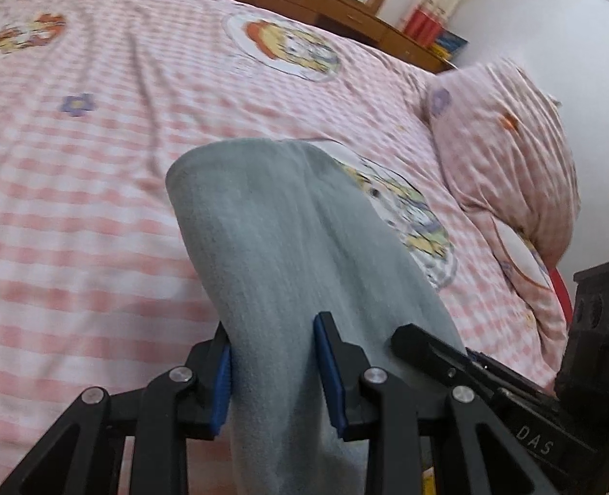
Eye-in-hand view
<question>Check if the surface at x=34, y=348 is closer to camera than the matching pillow at x=508, y=154.</question>
<answer>Yes</answer>
<question>Estimate the real-world distance between the matching pillow at x=508, y=154 and the point at x=286, y=251.</question>
<answer>Roughly 65.3 centimeters</answer>
<question>What's the distance from my viewpoint to the surface at x=503, y=192?</question>
<answer>Roughly 53.5 centimeters</answer>
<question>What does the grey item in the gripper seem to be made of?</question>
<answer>It seems to be made of soft fabric.</answer>
<question>Which is more close to camera, the point at x=286, y=251 or the pink checked bedspread at x=45, y=202?</question>
<answer>The point at x=286, y=251</answer>
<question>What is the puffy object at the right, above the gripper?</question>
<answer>A checked pillow</answer>
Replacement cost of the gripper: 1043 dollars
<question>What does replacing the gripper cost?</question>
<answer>1043 dollars</answer>
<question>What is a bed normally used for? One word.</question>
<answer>Sleeping</answer>
